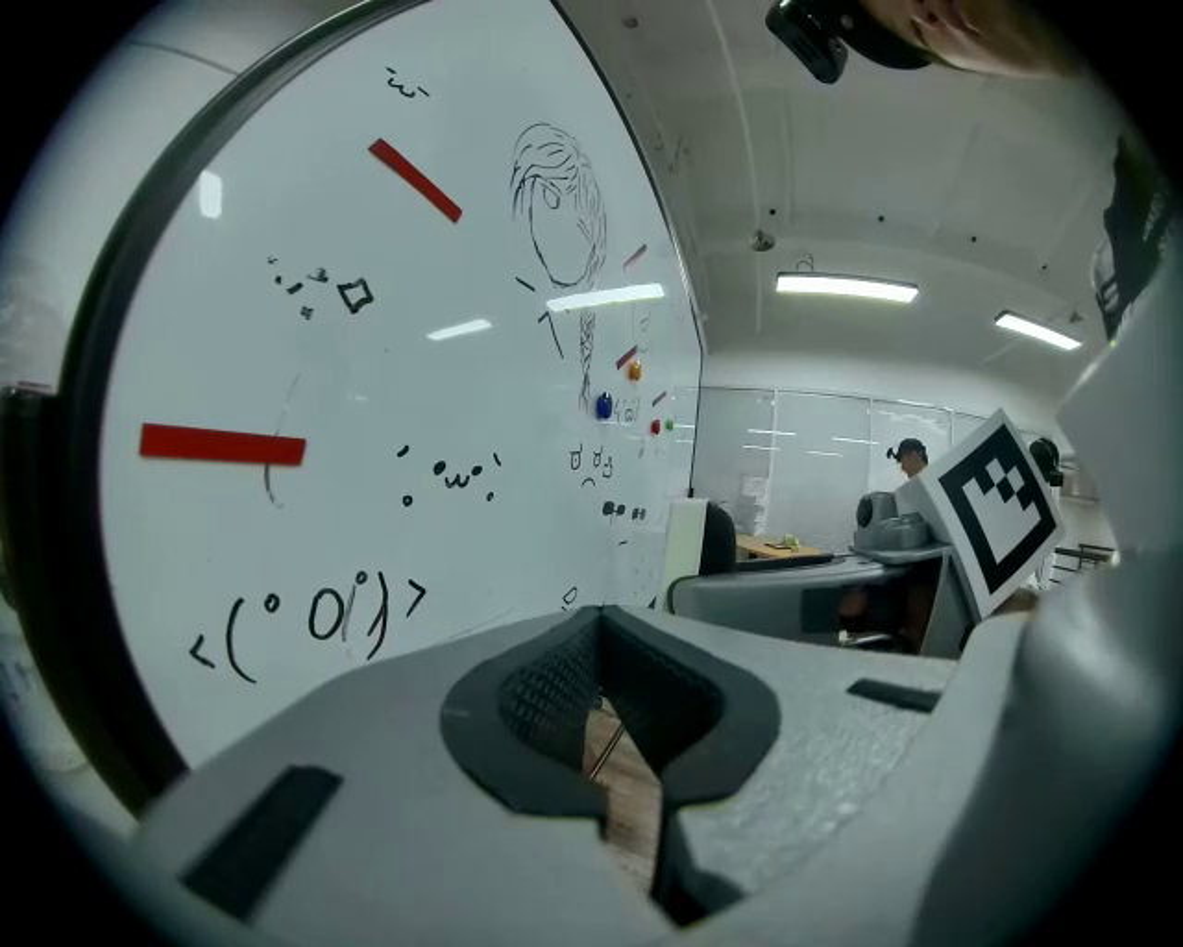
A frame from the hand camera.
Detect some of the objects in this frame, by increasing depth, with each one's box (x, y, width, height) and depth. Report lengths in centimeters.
1. ceiling light: [547, 283, 118, 30], 43.9 cm
2. wooden table: [736, 535, 87, 24], 229.3 cm

